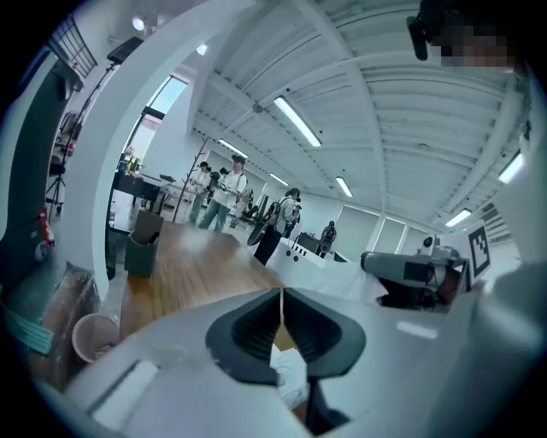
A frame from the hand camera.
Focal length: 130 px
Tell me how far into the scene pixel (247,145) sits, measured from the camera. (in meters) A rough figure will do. ~3.8 meters
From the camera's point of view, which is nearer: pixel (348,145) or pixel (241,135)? pixel (348,145)
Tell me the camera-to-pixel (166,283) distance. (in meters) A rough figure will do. ~0.3 meters
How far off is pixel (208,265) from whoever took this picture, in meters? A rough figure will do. ~0.5 meters
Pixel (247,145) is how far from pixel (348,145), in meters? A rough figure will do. ~3.1 meters
